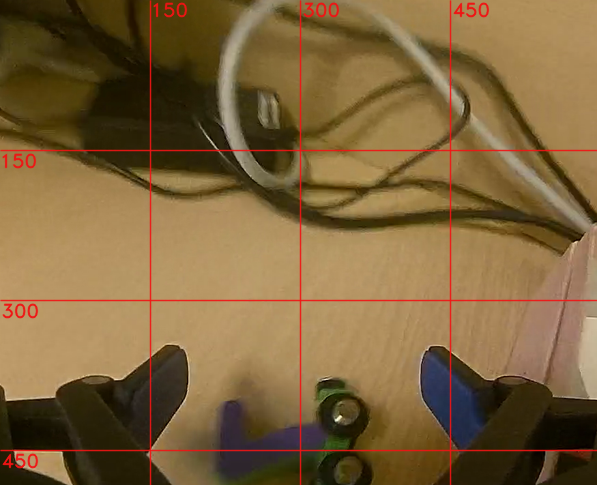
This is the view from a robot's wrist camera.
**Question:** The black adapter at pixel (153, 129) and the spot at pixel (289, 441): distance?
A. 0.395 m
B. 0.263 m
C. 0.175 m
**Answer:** C. 0.175 m

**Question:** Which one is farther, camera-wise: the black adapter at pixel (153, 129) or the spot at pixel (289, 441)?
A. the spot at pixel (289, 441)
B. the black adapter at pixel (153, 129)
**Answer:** B. the black adapter at pixel (153, 129)

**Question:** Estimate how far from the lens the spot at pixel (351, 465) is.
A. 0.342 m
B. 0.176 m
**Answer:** B. 0.176 m

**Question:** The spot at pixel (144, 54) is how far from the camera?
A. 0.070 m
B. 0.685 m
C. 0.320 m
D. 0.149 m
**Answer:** C. 0.320 m

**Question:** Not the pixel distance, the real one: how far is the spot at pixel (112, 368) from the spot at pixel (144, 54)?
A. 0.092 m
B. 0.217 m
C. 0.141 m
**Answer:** B. 0.217 m

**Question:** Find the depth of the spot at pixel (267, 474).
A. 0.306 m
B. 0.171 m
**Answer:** B. 0.171 m

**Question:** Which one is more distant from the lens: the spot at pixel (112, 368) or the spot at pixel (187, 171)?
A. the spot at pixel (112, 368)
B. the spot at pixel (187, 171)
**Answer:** B. the spot at pixel (187, 171)

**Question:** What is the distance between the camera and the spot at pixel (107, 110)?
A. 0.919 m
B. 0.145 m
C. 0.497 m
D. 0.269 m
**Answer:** D. 0.269 m

